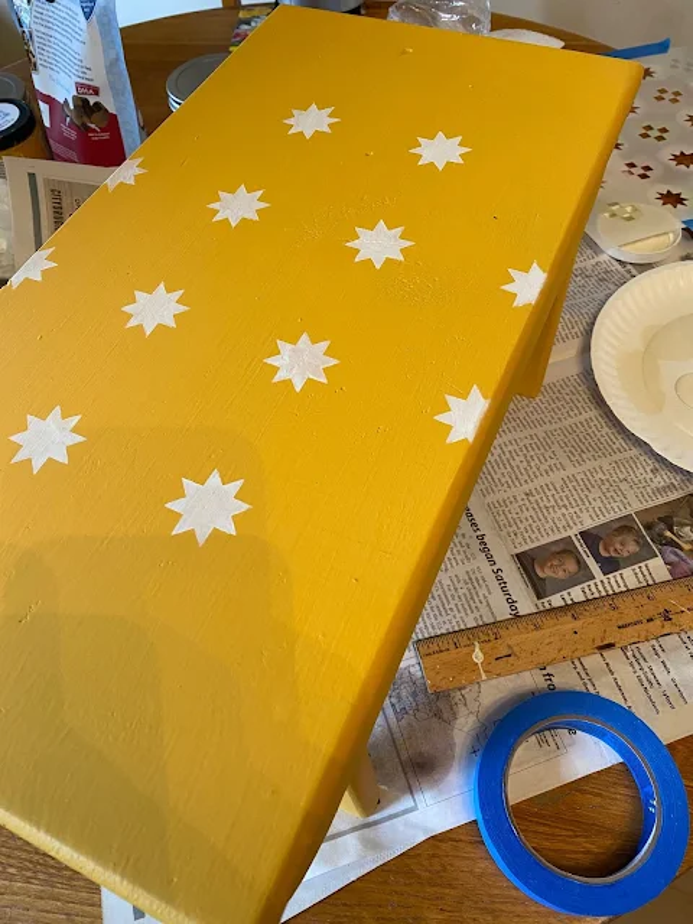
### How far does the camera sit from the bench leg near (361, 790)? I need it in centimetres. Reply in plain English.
57 centimeters or so.

